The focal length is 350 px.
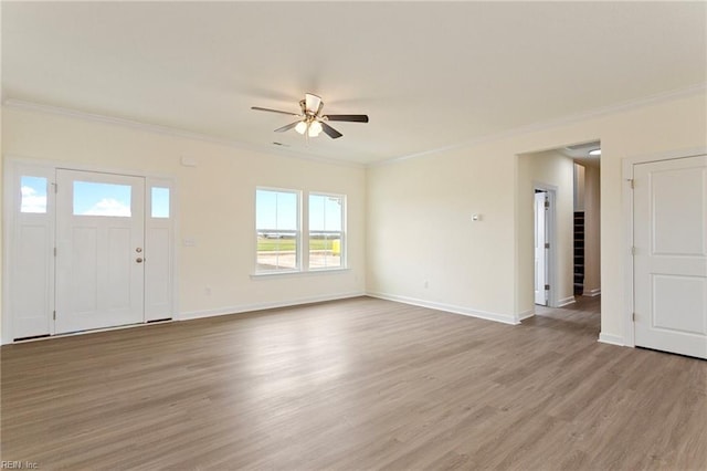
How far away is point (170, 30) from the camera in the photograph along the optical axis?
263cm

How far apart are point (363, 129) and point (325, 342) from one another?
292cm

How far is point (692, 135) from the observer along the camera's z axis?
3.66 m

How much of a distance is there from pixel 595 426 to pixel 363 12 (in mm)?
3156

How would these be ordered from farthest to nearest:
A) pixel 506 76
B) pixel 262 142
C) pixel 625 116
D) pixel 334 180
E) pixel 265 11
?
pixel 334 180
pixel 262 142
pixel 625 116
pixel 506 76
pixel 265 11

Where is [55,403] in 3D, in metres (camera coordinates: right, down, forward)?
(-2.24, 1.26, 2.67)

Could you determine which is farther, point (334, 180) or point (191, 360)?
point (334, 180)

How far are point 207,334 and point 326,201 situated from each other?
3.46 meters

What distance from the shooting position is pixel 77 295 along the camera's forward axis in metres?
4.55

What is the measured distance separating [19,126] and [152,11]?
312cm

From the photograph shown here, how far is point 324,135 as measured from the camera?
208 inches

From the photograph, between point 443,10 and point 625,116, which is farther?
point 625,116

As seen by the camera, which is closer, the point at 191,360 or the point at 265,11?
the point at 265,11

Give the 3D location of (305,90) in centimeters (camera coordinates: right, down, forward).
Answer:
(-49, -149, 364)

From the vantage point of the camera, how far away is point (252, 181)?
6.01 meters

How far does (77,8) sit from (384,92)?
2562 millimetres

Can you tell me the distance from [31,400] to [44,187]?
2.81 m

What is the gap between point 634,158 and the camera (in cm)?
401

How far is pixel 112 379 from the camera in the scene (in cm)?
311

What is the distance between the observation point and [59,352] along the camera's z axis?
3838mm

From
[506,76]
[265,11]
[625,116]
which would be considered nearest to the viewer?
[265,11]

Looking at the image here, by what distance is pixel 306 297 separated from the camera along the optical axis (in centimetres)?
667

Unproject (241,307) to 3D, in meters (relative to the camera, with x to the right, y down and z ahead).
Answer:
(-1.86, 1.20, 5.88)
